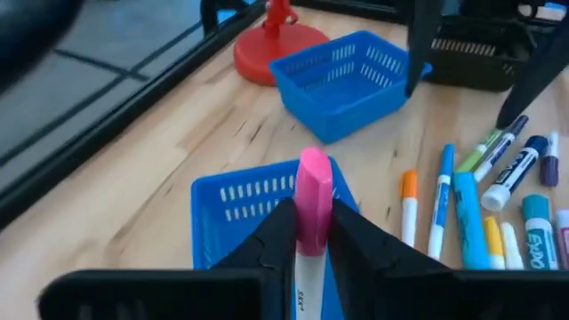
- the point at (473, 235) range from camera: 232 mm.
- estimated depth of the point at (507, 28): 405 mm.
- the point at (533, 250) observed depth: 226 mm.
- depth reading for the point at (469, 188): 261 mm.
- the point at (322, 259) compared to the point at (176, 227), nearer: The point at (322, 259).
